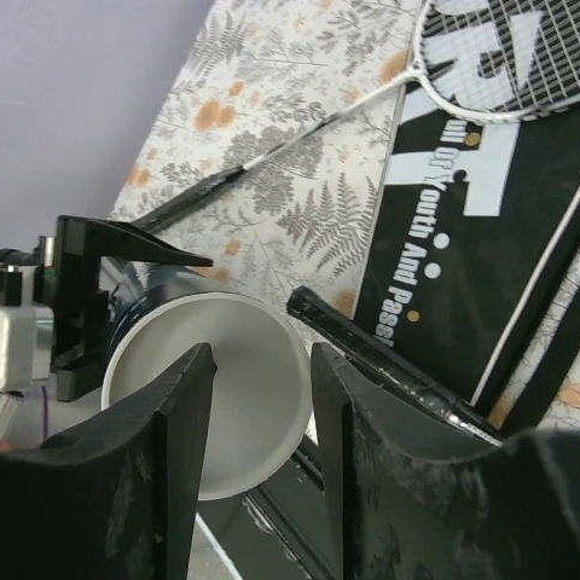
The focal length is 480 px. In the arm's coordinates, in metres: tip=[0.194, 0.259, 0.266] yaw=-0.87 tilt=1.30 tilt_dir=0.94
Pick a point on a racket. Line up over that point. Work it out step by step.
Racket: pixel (493, 61)
Spot straight below the gripper: (286, 363)
Offset right in the image ≈ 0.047 m
Offset up in the image ≈ 0.272 m
Image right, in the arm's axes = (cos(yaw), sin(yaw)) = (cos(-0.87), sin(-0.87)) = (0.645, -0.764)
Image up, in the arm's axes = (-sin(yaw), cos(yaw)) = (0.764, 0.645)
Move = offset right × image right + offset up × image up = 0.047 × (0.645, -0.764) + 0.272 × (0.764, 0.645) = (0.238, 0.140) m
Goal = tip + move = (0.194, 0.259) + (0.238, 0.140) = (0.432, 0.399) m
Length of the move = √(0.238² + 0.140²) = 0.276 m
Lined up to begin with (within 0.02 m)? 0.276 ≥ 0.02, so no
